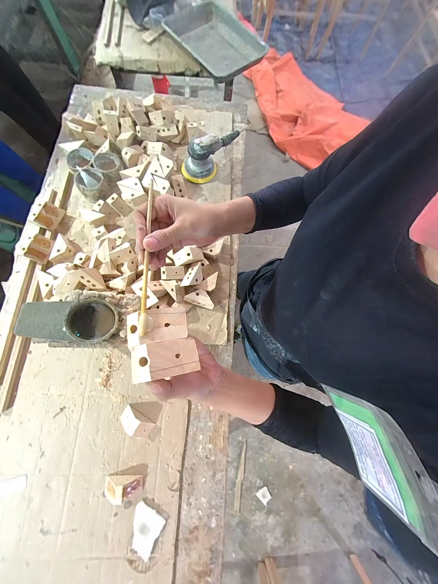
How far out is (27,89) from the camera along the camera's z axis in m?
1.194

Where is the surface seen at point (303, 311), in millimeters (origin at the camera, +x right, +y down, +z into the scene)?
(100, 23, 234)

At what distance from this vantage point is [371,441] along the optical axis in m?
0.172

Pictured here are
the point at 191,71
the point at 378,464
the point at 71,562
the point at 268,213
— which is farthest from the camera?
the point at 191,71

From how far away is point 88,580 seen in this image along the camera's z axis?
1.396ft

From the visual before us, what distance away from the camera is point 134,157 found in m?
0.638

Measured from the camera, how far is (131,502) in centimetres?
46.0

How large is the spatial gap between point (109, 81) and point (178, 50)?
130.1 centimetres

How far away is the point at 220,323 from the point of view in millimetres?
567

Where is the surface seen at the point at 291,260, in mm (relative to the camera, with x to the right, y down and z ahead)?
(98, -42, 266)

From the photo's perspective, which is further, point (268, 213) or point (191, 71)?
point (191, 71)

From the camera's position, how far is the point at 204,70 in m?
0.856

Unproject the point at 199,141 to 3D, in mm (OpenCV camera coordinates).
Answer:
(-59, -452, 593)

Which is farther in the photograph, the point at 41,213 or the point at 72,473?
the point at 41,213

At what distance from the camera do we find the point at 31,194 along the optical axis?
1.342m

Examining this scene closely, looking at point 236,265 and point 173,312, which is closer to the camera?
point 173,312

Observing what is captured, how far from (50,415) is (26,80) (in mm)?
1853

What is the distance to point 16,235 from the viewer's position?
4.512ft

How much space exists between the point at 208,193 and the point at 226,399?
61.9 cm

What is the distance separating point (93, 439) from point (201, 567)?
1.230 ft

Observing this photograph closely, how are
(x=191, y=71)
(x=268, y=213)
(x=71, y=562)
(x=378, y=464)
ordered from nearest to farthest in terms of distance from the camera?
(x=378, y=464)
(x=268, y=213)
(x=71, y=562)
(x=191, y=71)

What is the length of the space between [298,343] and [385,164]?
20.1 centimetres

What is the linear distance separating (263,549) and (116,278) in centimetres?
168.5
